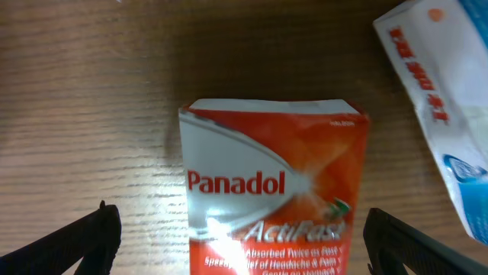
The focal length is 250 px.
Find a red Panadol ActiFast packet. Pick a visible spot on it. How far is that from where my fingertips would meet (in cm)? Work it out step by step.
Where the fingertips would meet: at (241, 227), depth ≈ 9.5 cm
Red Panadol ActiFast packet: at (273, 152), depth ≈ 9.0 cm
Ahead = object depth - fingertip depth = 9.0 - 9.5 = -0.5 cm
Right of the fingertips ≈ 1.2 cm
Down from the fingertips ≈ -2.9 cm
Total distance = √(ahead² + right² + down²) = √((-0.5)² + 1.2² + (-2.9)²) = 3.2 cm
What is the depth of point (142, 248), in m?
0.140
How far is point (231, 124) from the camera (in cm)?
8.9
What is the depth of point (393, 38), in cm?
9.9
